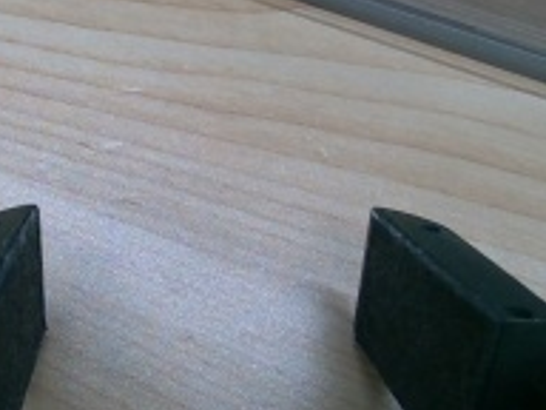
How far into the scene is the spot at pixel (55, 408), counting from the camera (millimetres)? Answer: 94 mm.
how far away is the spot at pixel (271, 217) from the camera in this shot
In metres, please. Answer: 0.121 m.
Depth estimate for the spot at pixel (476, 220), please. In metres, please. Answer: 0.128 m.
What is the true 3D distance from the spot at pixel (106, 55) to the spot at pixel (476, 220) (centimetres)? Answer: 8.4 cm.
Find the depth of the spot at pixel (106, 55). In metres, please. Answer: 0.135 m.
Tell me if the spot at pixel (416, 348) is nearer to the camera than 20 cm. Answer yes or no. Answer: Yes.
